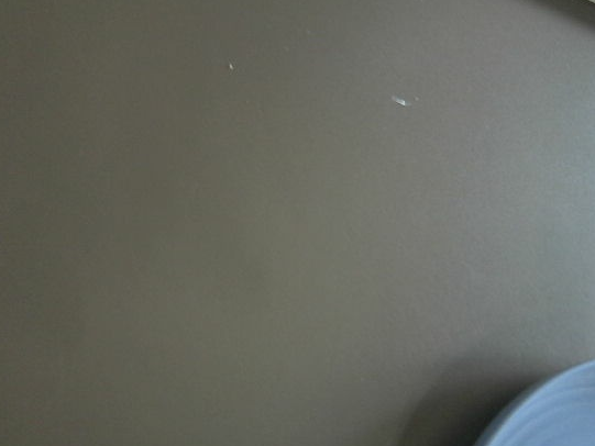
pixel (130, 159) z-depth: 22.5cm
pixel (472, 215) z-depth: 26.9cm
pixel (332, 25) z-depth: 25.6cm
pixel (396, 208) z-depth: 25.8cm
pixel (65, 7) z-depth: 22.3cm
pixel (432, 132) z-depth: 26.7cm
